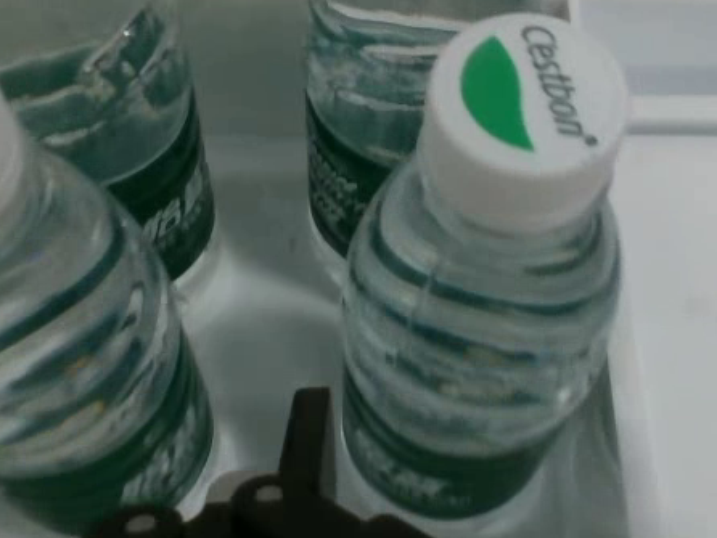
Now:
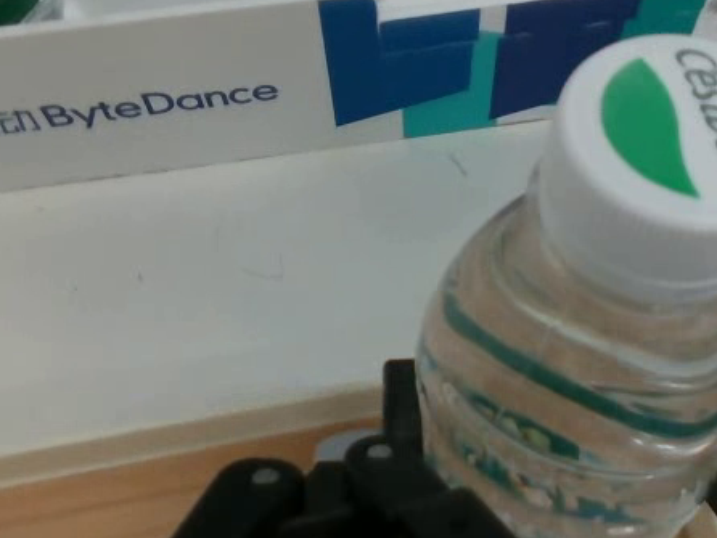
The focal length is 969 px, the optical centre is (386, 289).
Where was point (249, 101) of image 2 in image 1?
out of view
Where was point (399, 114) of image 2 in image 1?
out of view
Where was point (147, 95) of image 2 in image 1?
out of view
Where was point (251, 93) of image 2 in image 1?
out of view
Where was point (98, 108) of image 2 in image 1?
out of view
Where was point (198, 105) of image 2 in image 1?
out of view
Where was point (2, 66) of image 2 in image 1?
out of view
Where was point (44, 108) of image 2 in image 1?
out of view
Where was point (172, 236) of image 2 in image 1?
out of view
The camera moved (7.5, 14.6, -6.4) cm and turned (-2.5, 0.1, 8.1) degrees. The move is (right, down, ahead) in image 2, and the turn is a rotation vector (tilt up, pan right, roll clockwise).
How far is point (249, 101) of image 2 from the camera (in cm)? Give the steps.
In image 1: out of view, so can't triangulate
Estimated depth ≈ 31.1 cm
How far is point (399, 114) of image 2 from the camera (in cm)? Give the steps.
In image 1: out of view, so can't triangulate
Estimated depth ≈ 32.8 cm
